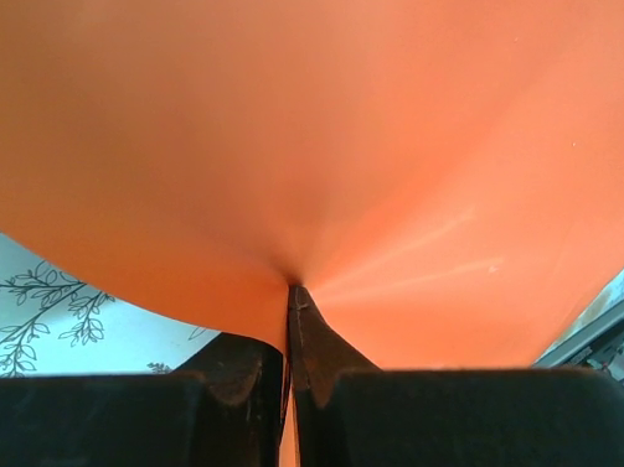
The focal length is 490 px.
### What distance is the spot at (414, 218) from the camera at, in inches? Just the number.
6.9

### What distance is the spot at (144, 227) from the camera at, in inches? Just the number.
4.7

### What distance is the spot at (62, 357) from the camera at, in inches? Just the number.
5.1

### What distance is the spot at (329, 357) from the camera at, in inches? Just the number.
3.4

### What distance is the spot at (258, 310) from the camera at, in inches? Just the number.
4.7

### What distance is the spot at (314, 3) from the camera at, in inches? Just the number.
4.3

